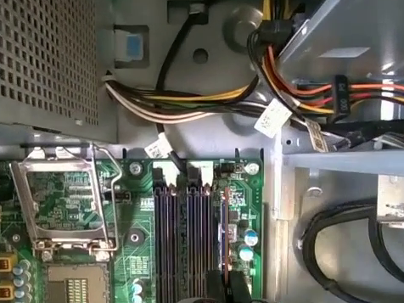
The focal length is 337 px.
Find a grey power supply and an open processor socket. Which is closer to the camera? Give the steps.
Grey power supply: at (15, 51), depth ≈ 9.5 cm
Open processor socket: at (78, 292), depth ≈ 21.3 cm
Compare the depths: 9.5 < 21.3
Closer: grey power supply
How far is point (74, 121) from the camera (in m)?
0.144
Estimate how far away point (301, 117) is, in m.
0.177
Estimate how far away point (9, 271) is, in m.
0.204
